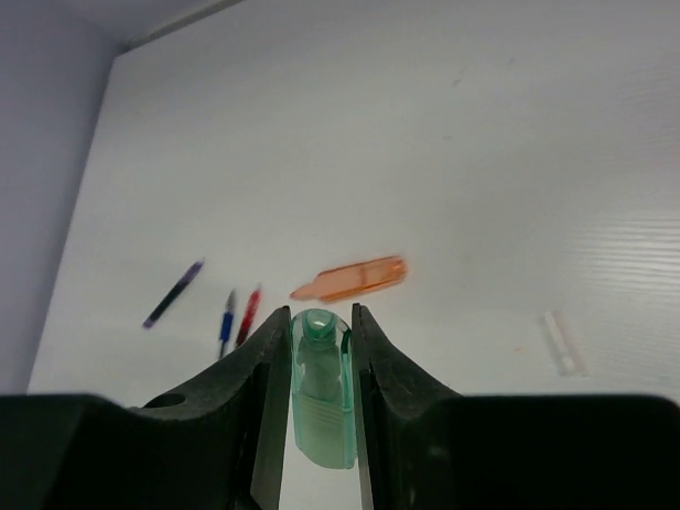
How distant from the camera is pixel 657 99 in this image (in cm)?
28.2

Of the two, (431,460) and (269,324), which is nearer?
(431,460)

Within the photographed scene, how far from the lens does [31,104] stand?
67.4 cm

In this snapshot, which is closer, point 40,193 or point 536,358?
point 536,358

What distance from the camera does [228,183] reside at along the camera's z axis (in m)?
0.505

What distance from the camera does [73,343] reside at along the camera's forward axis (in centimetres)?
61.6

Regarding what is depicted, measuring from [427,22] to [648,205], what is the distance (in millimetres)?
252

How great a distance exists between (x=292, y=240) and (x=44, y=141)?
0.527 metres

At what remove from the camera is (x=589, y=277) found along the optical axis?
11.00 inches

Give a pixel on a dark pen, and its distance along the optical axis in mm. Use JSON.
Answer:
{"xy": [173, 293], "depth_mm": 509}

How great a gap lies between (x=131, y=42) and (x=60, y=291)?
17.70 inches

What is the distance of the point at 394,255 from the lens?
362 millimetres

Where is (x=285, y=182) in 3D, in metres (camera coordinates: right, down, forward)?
(-0.056, -0.075, 0.453)

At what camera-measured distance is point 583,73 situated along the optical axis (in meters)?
0.312

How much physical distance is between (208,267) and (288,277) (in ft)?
0.393

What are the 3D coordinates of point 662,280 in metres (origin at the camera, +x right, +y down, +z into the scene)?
(0.193, 0.015, 0.257)

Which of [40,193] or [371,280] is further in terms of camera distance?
[40,193]

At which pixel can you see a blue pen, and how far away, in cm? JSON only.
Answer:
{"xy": [226, 321], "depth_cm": 45.0}

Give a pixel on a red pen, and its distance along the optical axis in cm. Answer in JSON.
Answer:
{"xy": [248, 314], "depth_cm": 43.5}

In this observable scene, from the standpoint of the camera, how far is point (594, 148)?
0.296 meters
